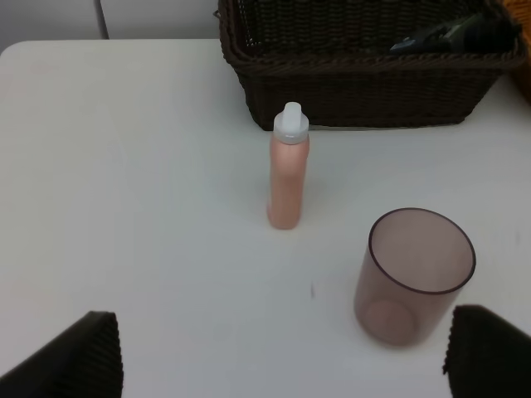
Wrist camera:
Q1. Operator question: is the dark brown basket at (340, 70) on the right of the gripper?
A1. yep

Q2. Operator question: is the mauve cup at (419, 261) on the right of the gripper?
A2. yep

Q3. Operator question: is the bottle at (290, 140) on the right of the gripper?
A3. yep

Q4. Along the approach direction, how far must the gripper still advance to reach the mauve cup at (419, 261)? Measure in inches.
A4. around 9.5 inches

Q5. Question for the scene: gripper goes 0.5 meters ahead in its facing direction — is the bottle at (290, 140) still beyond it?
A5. nope

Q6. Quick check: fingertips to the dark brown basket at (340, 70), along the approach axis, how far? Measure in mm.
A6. around 380 millimeters

